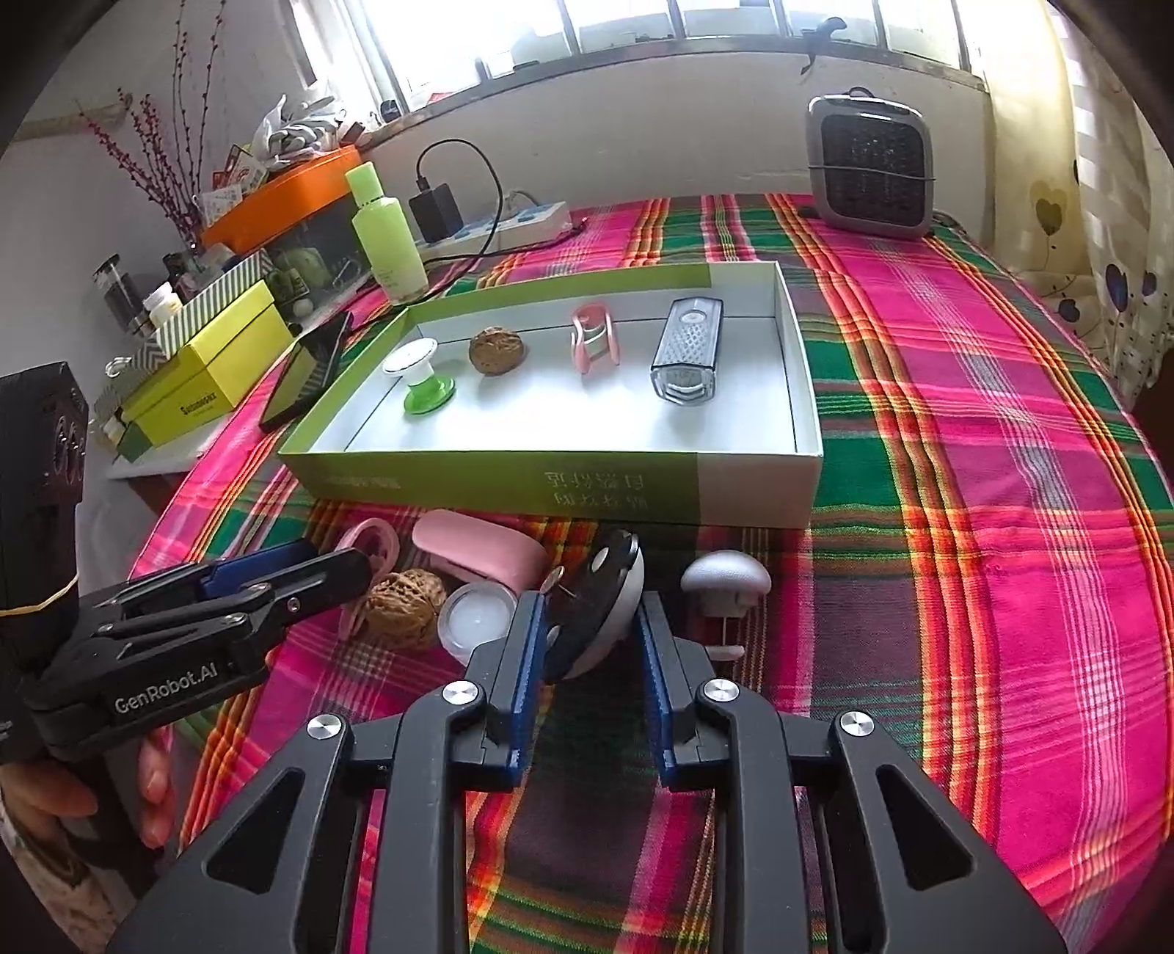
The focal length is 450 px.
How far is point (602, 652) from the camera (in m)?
0.11
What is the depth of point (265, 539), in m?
0.21
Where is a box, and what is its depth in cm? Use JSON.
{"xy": [572, 459], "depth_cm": 14.1}
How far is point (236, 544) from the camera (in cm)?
22.1
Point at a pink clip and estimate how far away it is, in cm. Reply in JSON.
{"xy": [593, 339], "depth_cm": 22.2}
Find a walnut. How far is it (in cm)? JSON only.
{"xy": [495, 349], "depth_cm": 23.4}
